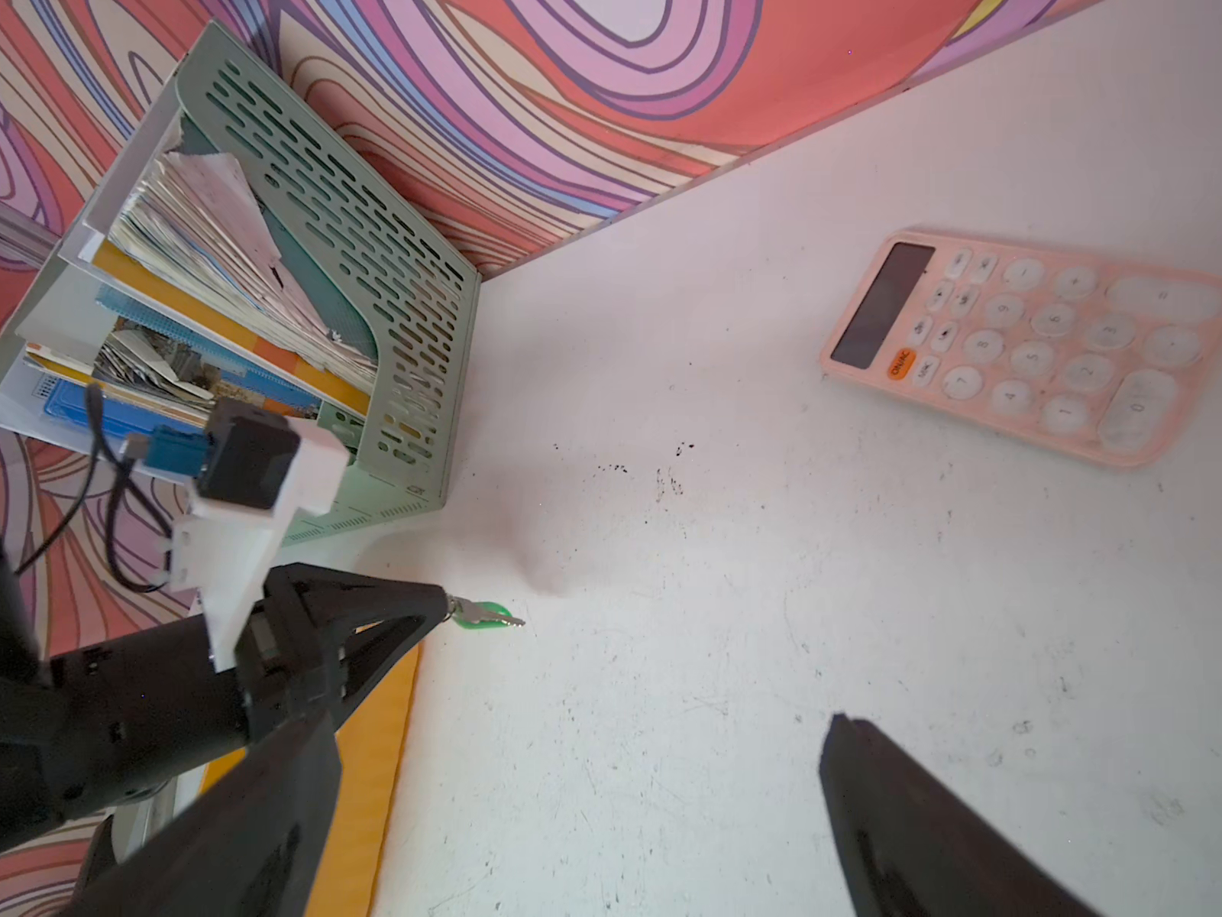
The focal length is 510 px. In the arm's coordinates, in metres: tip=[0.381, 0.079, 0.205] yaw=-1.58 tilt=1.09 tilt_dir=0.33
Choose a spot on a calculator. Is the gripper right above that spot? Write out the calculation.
Calculator: pixel (1029, 341)
Where the gripper would land: (813, 769)
Gap right in the image: about 0.134 m
Gap up in the image: about 0.163 m
Image right, in the arm's axes = (cos(yaw), sin(yaw)) = (cos(-1.58), sin(-1.58)) = (-0.009, -1.000)
Image up, in the arm's axes = (-sin(yaw), cos(yaw)) = (1.000, -0.009)
Move = gap right * image right + gap up * image up = 0.134 * (-0.009, -1.000) + 0.163 * (1.000, -0.009) = (0.162, -0.135) m
New position = tip + move = (0.381, 0.079) + (0.162, -0.135) = (0.543, -0.056) m
Length of the move = sqrt(0.162^2 + (-0.135)^2) = 0.211 m
Lined up (within 0.02 m)? 0.211 >= 0.02, so no
